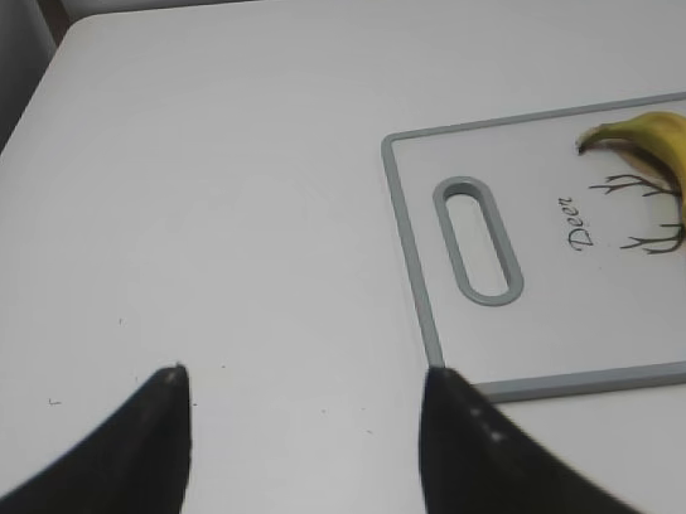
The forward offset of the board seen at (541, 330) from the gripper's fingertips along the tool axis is 0.230m.
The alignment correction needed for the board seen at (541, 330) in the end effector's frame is 0.144m to the right and 0.102m down.
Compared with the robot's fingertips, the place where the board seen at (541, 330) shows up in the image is higher.
